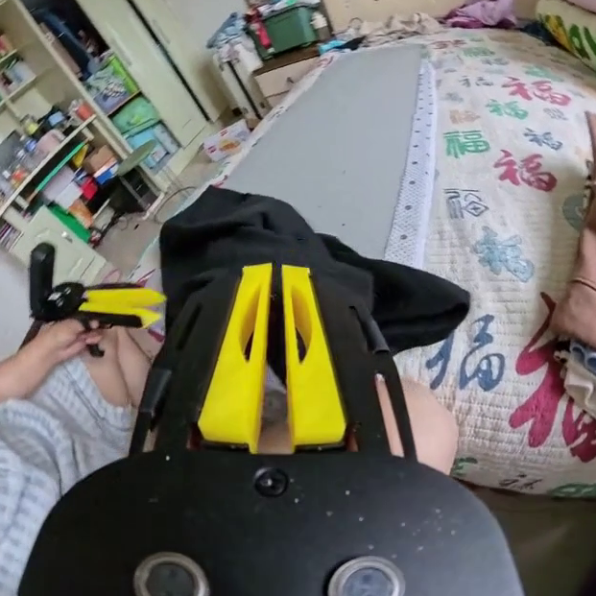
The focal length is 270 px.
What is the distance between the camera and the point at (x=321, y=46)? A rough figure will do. 1.2 m
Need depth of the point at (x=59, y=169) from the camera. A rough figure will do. 1.4 m
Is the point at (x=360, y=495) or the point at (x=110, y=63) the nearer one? the point at (x=360, y=495)
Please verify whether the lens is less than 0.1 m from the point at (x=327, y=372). yes
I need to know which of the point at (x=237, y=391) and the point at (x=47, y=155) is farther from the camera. the point at (x=47, y=155)
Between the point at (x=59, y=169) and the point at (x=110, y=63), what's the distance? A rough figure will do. 1.0 m
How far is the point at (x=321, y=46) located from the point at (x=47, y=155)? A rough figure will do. 2.1 m
